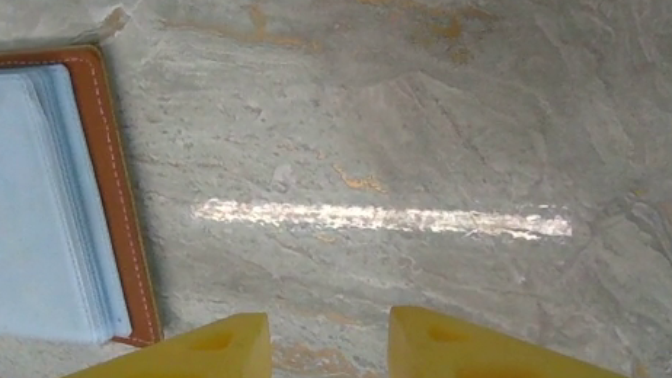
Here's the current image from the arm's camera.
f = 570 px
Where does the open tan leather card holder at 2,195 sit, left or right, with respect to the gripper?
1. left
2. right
1
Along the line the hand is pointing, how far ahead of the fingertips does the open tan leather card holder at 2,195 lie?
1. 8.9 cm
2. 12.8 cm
1
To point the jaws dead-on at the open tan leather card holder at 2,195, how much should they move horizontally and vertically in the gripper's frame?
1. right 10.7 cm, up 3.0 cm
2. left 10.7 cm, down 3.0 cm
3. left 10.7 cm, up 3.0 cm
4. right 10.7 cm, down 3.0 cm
2
